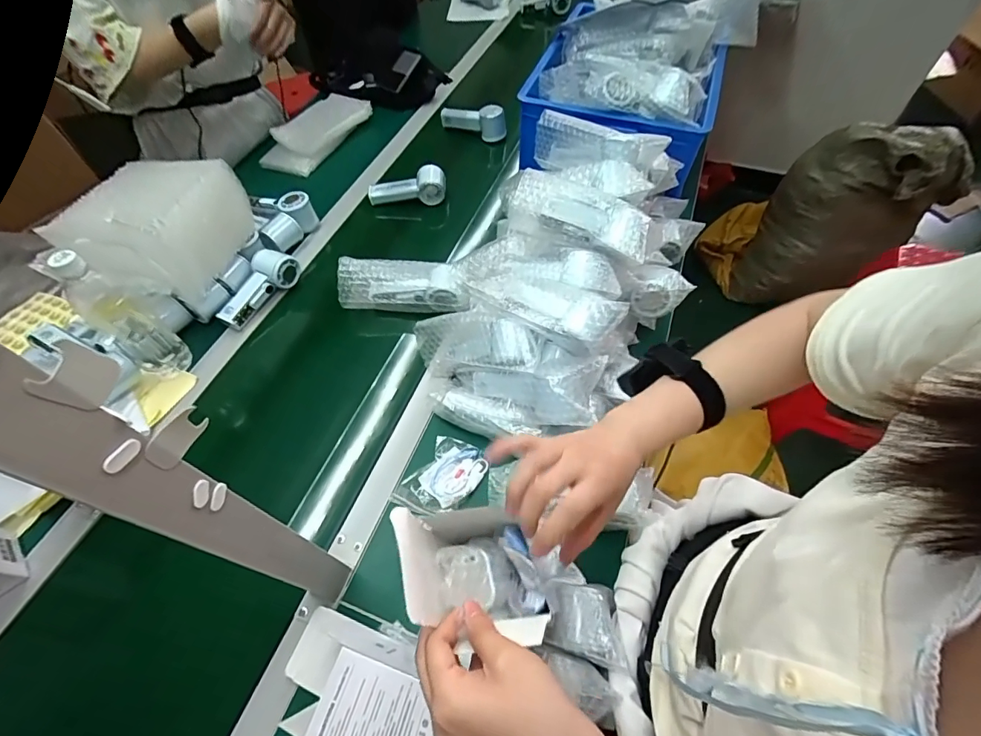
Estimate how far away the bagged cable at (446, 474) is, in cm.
59.7
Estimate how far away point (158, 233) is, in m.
0.634
